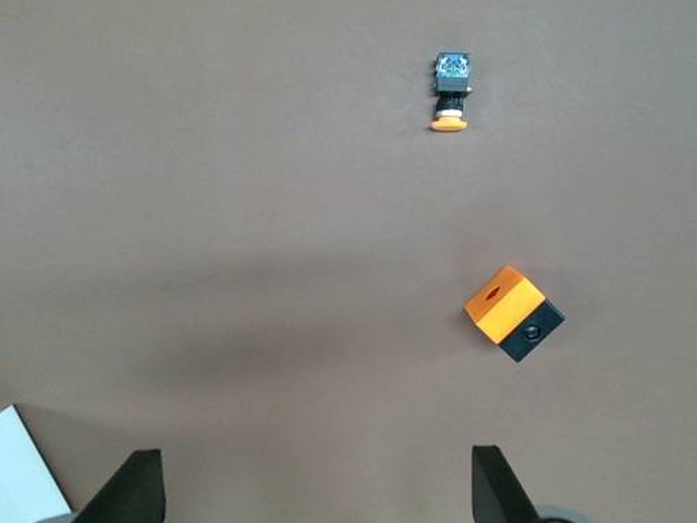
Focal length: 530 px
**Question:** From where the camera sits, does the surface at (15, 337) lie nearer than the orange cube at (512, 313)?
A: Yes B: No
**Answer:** B

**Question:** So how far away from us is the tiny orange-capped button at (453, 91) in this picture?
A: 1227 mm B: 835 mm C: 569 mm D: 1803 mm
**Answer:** C

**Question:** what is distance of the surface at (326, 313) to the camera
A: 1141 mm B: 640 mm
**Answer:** B

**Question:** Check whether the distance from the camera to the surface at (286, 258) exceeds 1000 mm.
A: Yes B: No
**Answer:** B

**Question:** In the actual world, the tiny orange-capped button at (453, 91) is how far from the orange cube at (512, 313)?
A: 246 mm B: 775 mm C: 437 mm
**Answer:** A

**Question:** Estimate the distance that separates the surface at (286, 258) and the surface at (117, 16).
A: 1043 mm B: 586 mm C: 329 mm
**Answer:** C

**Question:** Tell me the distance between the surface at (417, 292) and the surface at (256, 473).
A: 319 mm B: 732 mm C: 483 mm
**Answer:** A

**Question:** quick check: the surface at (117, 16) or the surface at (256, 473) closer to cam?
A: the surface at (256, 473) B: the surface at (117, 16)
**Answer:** B

